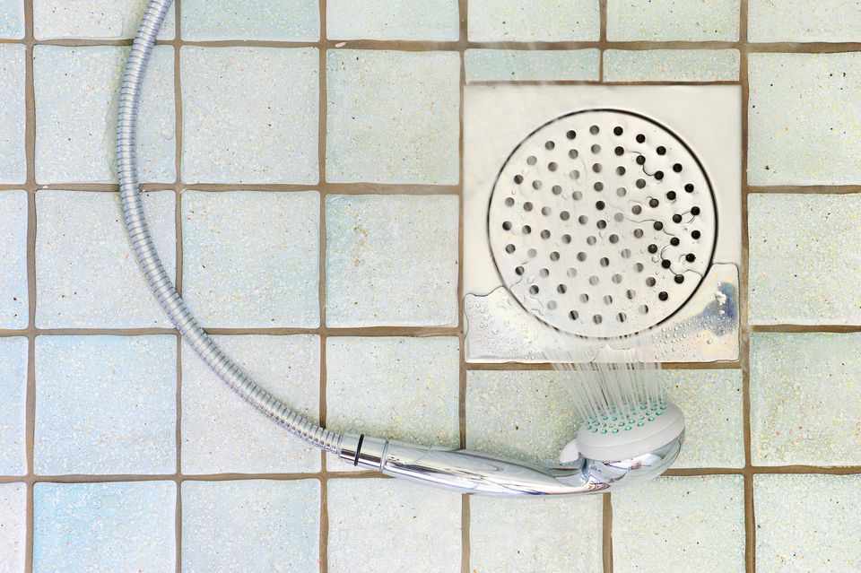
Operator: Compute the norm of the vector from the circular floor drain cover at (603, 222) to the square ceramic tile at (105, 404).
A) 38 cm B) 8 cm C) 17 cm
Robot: A) 38 cm
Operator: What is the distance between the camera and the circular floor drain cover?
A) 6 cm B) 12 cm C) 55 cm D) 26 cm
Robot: C) 55 cm
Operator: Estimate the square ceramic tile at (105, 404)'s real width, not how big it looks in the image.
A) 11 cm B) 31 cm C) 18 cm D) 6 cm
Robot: A) 11 cm
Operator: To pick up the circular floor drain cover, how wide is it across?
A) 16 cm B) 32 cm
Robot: A) 16 cm
